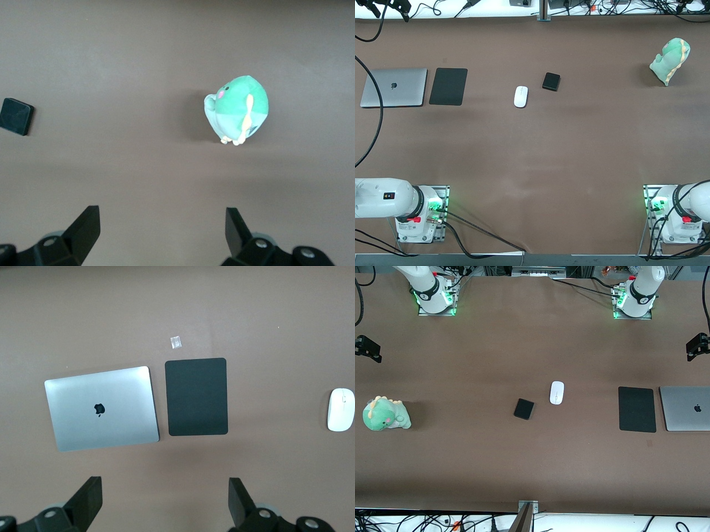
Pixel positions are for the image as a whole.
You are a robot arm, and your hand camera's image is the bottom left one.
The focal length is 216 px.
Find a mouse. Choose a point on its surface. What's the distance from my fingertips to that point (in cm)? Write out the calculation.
Where the fingertips would meet: at (165, 482), depth ≈ 16.4 cm
Mouse: at (341, 417), depth ≈ 54.8 cm
Forward = object depth - fingertip depth = 54.8 - 16.4 = 38.4 cm
Right of the fingertips ≈ 42.6 cm
Down from the fingertips ≈ -2.1 cm
Straight-line distance = √(forward² + right² + down²) = √(38.4² + 42.6² + (-2.1)²) = 57.4 cm
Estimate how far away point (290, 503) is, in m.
0.603
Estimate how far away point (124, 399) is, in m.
0.593
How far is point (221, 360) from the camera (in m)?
0.570
